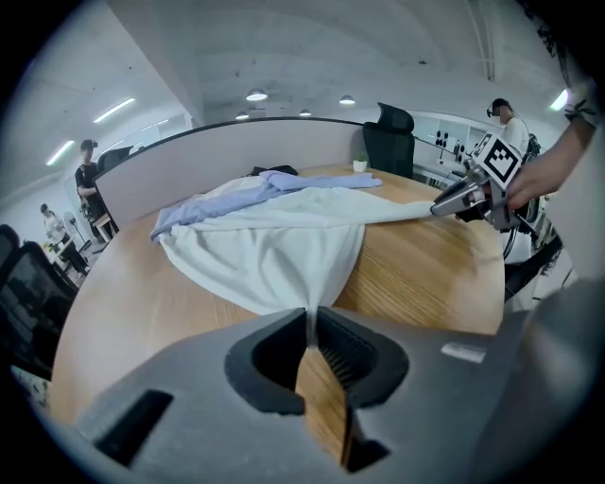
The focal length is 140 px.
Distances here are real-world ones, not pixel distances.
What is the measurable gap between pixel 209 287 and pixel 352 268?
17.1 centimetres

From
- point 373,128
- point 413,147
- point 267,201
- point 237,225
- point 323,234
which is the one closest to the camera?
point 323,234

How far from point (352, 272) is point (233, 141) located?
0.626 m

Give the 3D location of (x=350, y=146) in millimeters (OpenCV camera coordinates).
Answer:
(254, -565, 753)

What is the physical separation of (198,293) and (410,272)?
10.06 inches

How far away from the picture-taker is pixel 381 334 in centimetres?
6.3

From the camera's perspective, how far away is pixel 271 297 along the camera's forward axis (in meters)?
0.138

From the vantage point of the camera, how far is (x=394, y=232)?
0.218 meters

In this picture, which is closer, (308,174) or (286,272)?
(286,272)

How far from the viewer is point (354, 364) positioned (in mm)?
66

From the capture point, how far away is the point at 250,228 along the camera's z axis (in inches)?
9.19

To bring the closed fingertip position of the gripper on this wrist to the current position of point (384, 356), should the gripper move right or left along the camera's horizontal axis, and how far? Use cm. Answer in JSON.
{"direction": "right", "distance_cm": 2.5}

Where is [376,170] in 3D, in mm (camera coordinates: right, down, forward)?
(340, -343, 629)

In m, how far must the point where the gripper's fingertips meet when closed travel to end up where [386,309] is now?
0.071

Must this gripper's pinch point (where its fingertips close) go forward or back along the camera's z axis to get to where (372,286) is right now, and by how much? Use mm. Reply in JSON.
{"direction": "forward", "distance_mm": 34}

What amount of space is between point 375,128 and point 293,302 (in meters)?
0.997

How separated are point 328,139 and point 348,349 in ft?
2.783

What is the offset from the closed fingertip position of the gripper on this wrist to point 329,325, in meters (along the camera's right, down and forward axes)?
(0.007, 0.005, -0.022)

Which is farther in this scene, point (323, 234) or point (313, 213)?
point (313, 213)

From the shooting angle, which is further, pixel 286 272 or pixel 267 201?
pixel 267 201

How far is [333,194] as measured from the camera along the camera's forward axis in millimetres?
337

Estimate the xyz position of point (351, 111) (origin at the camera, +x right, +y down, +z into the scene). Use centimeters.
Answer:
(165.7, -495.6, 426.4)

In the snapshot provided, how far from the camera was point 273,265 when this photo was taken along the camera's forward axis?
15.9cm

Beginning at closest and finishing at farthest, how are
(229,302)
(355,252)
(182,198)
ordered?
1. (229,302)
2. (355,252)
3. (182,198)

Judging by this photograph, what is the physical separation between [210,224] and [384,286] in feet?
0.991

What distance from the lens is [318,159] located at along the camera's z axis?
2.305 ft

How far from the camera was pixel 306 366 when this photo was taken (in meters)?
0.089
